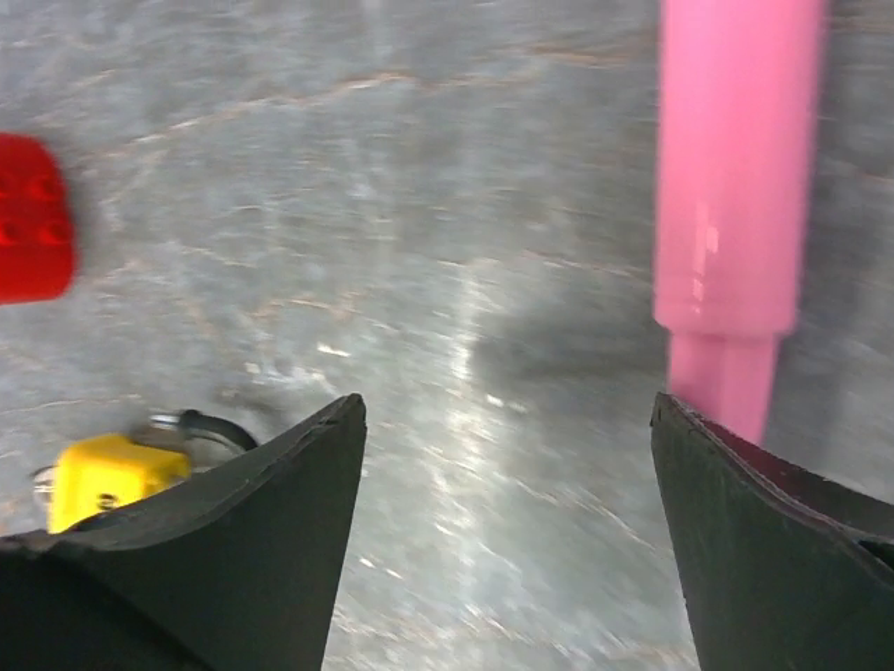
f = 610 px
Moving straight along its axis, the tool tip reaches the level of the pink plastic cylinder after 3.3 cm.
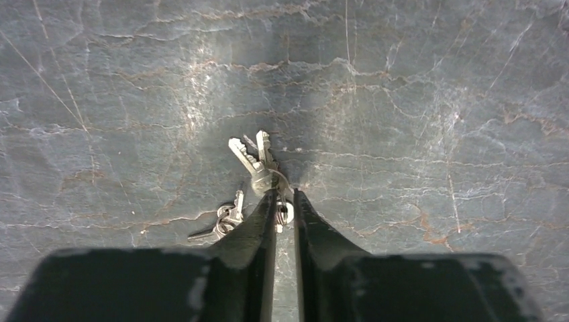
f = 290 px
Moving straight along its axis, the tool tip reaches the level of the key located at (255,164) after 1.3 cm.
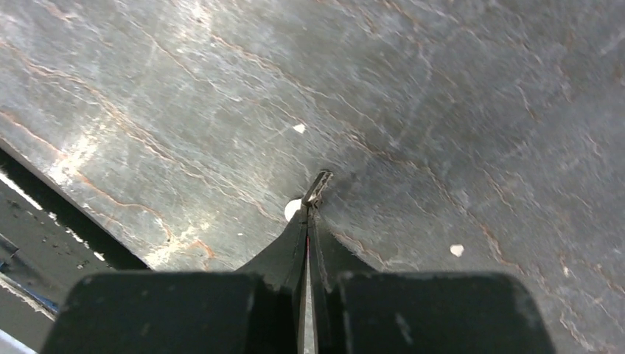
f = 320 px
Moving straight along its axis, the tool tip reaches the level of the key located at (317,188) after 0.9 cm.
